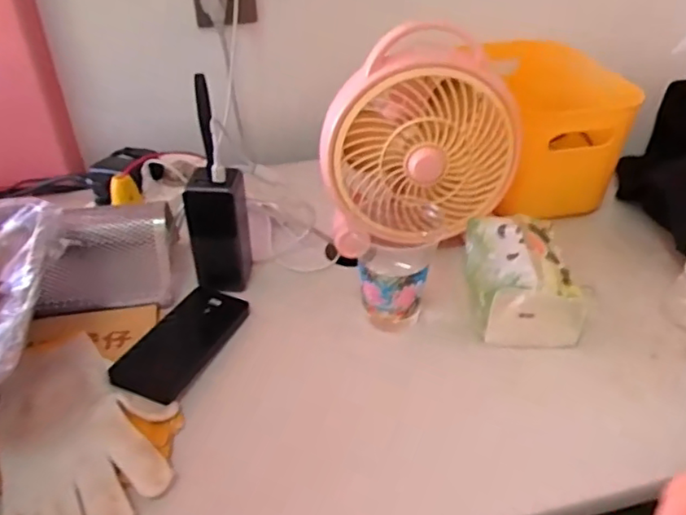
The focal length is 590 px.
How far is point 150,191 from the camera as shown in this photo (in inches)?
29.49

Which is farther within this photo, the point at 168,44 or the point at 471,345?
the point at 168,44

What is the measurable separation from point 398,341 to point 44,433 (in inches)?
13.02

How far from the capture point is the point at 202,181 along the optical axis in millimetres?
592

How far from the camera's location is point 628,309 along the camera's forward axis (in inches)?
23.79

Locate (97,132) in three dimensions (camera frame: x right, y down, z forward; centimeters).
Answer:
(-40.1, -20.4, 94.7)

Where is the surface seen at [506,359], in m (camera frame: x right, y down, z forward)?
(0.159, 0.100, 0.582)

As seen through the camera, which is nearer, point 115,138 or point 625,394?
point 625,394

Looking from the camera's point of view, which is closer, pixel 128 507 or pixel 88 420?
pixel 128 507

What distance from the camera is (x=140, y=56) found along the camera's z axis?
1011 mm

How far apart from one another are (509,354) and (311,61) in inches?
24.87

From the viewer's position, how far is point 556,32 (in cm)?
127.4

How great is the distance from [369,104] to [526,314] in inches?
10.03

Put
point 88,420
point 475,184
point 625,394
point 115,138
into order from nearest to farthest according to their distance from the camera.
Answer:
point 88,420 < point 625,394 < point 475,184 < point 115,138

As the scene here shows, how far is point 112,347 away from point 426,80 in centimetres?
40.8

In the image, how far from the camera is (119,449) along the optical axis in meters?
0.464

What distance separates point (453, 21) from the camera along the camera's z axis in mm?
1189

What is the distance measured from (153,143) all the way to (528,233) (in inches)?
30.20

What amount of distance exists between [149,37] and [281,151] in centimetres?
31.2

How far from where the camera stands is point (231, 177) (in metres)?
0.577

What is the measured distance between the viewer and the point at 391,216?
649 millimetres

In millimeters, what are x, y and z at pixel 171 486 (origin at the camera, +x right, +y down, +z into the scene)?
(-133, 177, 451)

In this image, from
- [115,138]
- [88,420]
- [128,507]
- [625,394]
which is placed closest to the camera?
[128,507]
